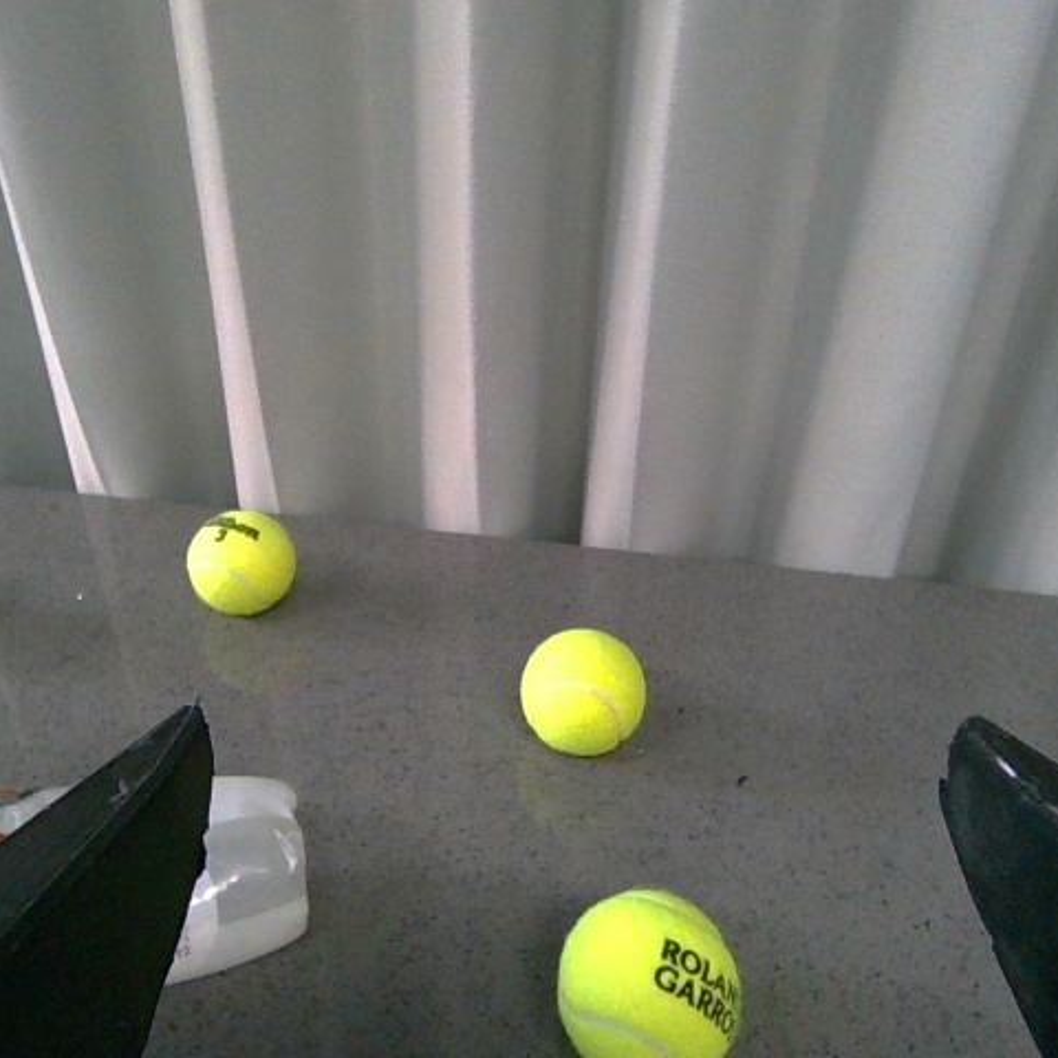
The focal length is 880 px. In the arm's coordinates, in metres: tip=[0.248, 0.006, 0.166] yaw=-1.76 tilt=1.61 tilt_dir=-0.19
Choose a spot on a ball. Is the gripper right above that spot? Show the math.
Ball: pixel (651, 981)
Going straight down, the gripper lands: below the picture
Offset right in the picture ~ 0.043 m
Offset up in the picture ~ 0.116 m
Picture right, in the arm's axes = (cos(yaw), sin(yaw)) = (cos(-1.76), sin(-1.76)) = (-0.188, -0.982)
Picture up, in the arm's axes = (-sin(yaw), cos(yaw)) = (0.982, -0.188)
Move = offset right * picture right + offset up * picture up = 0.043 * (-0.188, -0.982) + 0.116 * (0.982, -0.188) = (0.106, -0.064) m
New position = tip + move = (0.248, 0.006) + (0.106, -0.064) = (0.354, -0.058) m
Distance to move = sqrt(0.106**2 + (-0.064)**2) = 0.124 m
Lined up (within 0.02 m)? 0.124 >= 0.02, so no
